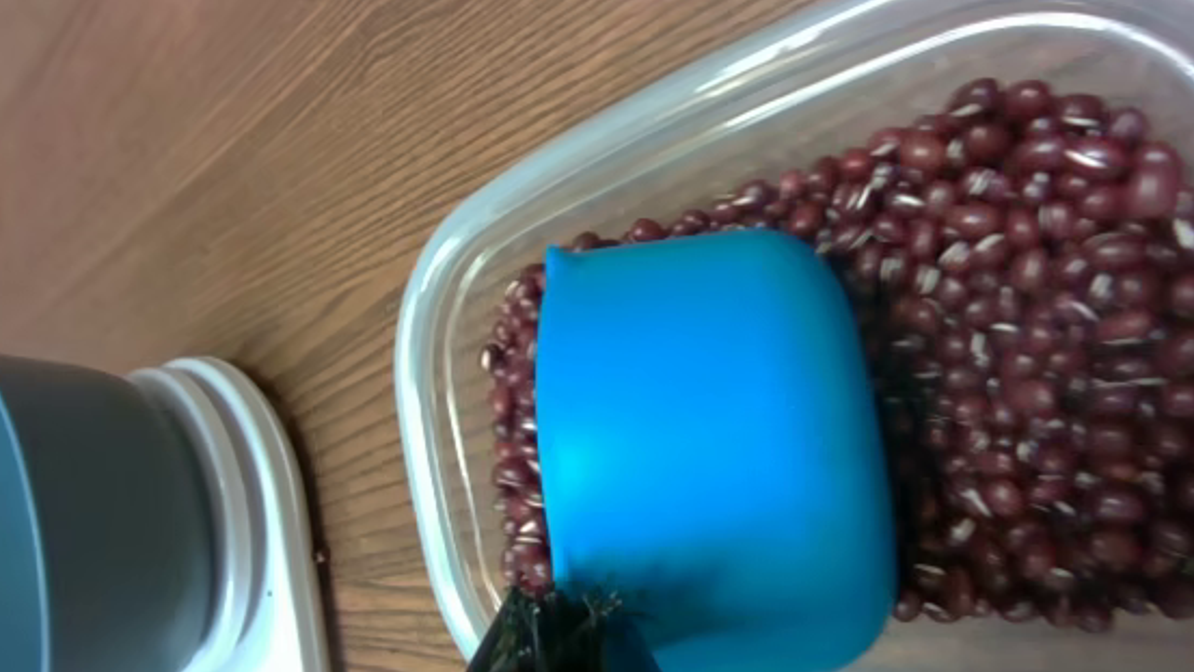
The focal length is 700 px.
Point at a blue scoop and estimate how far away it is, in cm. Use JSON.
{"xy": [711, 444], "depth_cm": 10.4}
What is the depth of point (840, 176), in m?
0.129
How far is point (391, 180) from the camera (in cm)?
27.0
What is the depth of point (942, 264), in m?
0.122
